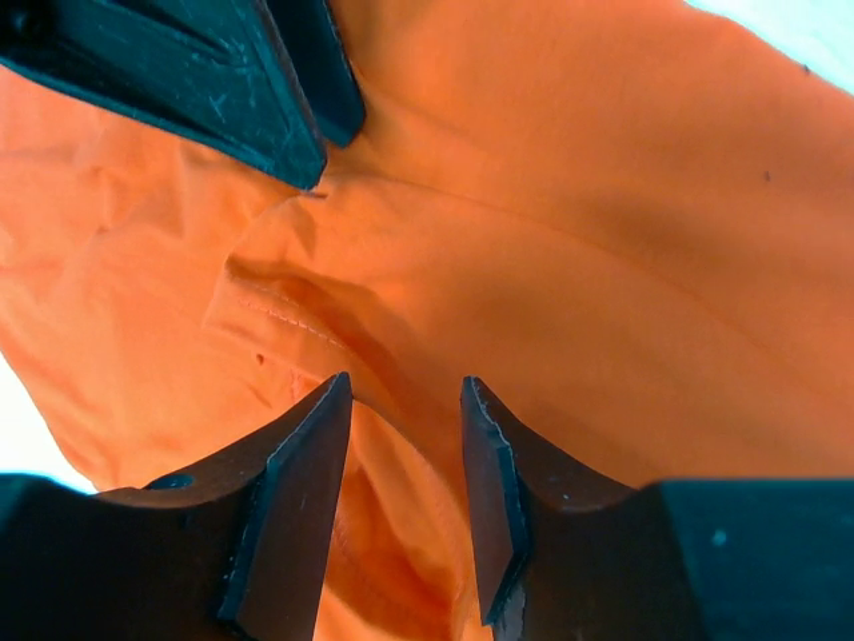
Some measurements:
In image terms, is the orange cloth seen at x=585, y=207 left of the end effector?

No

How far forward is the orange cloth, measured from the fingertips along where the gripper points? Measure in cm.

For the fingertips to be even with the orange cloth, the arm must advance 3.8 cm.

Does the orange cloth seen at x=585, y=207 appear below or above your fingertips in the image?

In the image, the orange cloth seen at x=585, y=207 is above the fingertips.

